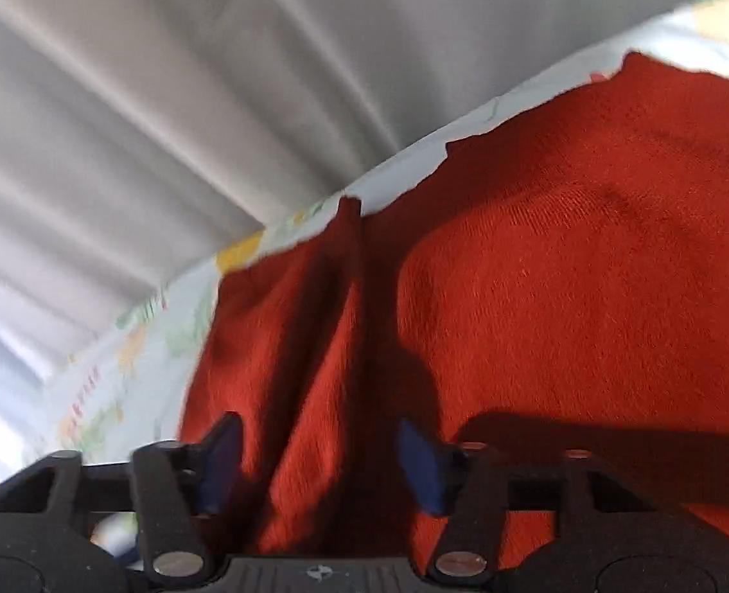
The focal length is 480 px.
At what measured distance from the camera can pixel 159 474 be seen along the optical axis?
7.8cm

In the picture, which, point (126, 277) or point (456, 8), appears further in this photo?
point (126, 277)

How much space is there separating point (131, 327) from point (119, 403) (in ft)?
0.409

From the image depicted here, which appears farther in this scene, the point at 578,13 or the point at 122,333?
the point at 122,333

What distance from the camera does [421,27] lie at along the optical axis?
0.365 metres

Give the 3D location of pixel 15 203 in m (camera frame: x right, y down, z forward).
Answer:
(-0.414, -0.116, 0.462)

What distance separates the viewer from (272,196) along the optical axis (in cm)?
46.7

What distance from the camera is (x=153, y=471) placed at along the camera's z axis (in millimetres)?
78

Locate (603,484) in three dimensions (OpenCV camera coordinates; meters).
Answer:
(0.046, 0.035, 0.080)

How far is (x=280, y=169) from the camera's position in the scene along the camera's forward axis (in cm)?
45.8

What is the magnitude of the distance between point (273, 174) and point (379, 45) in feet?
0.531

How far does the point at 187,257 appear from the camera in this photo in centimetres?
54.9

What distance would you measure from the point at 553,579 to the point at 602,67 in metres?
0.329

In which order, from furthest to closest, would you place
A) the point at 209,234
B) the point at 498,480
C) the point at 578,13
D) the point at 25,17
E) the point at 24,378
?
the point at 24,378 → the point at 209,234 → the point at 578,13 → the point at 25,17 → the point at 498,480

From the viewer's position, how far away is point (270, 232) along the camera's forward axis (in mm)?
467

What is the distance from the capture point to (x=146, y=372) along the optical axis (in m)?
0.502

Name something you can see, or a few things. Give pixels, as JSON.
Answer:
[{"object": "soft red knit garment", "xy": [603, 294]}]

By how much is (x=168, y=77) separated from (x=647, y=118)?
363 mm
